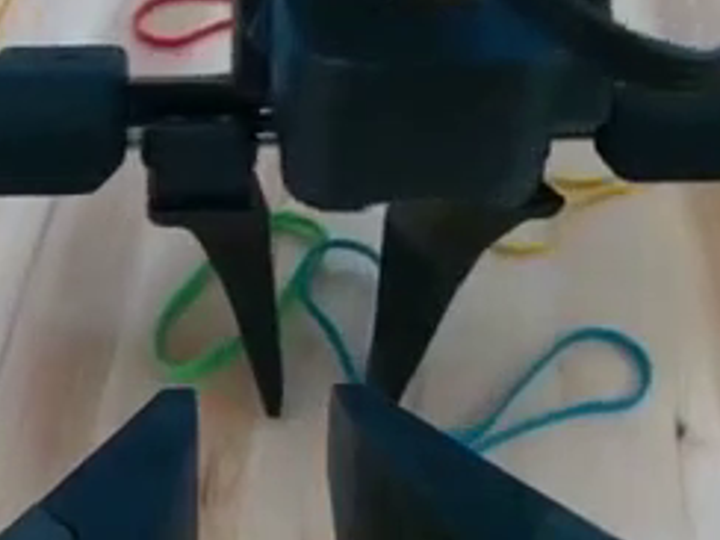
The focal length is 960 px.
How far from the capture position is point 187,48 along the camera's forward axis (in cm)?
37.4

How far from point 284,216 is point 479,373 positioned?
0.270 feet

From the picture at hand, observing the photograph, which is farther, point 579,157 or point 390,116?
point 579,157

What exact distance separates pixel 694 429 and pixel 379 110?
0.181 m

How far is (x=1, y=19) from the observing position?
371mm

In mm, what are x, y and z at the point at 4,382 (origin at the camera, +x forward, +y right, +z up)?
(269, -105, -33)

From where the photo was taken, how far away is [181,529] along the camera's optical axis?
75mm

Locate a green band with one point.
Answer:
(208, 299)

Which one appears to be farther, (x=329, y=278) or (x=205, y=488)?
(x=329, y=278)

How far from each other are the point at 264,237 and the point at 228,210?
0.041 ft

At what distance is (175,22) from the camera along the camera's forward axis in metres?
0.383

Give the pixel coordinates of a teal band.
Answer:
(565, 388)

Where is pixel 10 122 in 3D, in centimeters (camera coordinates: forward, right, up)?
(21.3, -8.2, 3.5)

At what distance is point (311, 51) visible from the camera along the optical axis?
0.515 feet

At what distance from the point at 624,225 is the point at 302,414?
137 mm

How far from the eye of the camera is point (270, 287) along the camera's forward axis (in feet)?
0.828

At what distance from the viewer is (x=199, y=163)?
0.764 feet

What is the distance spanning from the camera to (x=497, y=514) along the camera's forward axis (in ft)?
0.252

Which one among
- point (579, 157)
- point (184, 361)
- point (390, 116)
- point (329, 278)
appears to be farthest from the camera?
point (579, 157)
